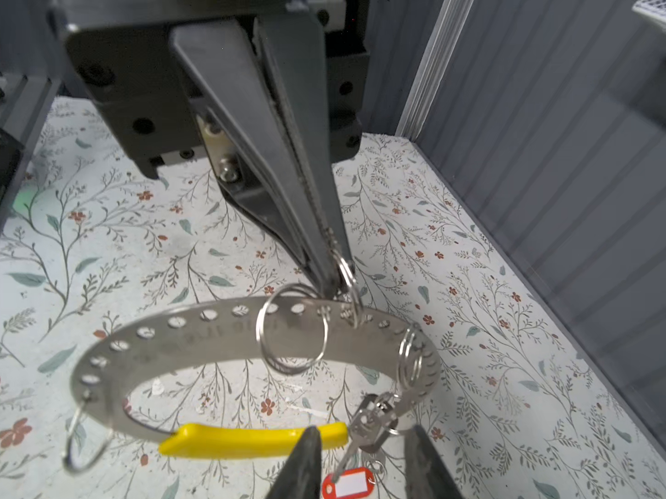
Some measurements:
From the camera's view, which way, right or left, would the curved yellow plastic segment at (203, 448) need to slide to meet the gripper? right
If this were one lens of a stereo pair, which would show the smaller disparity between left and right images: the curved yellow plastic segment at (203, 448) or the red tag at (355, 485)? the red tag
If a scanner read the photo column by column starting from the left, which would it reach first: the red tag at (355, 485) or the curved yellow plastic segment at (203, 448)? the curved yellow plastic segment
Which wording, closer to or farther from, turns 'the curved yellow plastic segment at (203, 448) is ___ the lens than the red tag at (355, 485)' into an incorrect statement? farther from
